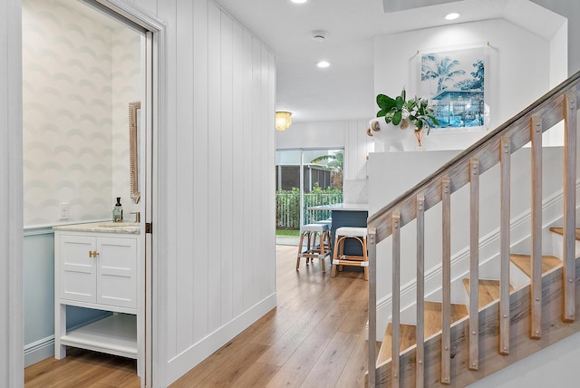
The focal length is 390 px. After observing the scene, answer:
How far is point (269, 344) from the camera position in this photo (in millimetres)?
2893

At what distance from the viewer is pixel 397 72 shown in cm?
344

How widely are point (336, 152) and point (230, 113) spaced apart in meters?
5.40

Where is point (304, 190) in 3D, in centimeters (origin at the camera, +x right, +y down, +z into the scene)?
(30, -7, 827)

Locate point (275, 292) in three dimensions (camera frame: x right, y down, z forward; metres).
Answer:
(-0.15, 0.97, 3.84)

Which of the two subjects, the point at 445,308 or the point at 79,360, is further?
the point at 79,360

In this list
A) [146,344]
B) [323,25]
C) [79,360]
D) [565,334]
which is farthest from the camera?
[323,25]

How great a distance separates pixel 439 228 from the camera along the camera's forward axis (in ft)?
8.57

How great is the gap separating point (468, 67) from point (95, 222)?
3285 millimetres

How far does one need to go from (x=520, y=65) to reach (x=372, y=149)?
4.77m

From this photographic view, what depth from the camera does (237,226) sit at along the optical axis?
10.3 feet

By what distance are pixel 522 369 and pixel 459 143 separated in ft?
6.74

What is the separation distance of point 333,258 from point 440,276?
2.70 m

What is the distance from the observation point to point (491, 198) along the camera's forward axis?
2518mm

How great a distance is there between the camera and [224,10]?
113 inches

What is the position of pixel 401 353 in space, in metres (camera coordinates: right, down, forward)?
(0.51, 0.73, 1.78)

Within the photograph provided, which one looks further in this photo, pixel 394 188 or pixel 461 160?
pixel 394 188

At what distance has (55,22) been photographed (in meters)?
2.77

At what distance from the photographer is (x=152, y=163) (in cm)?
225

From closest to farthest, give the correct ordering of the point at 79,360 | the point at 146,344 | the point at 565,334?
the point at 565,334, the point at 146,344, the point at 79,360

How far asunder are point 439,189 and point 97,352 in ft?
8.37

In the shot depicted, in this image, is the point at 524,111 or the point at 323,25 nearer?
the point at 524,111

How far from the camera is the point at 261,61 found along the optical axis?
3.56 m
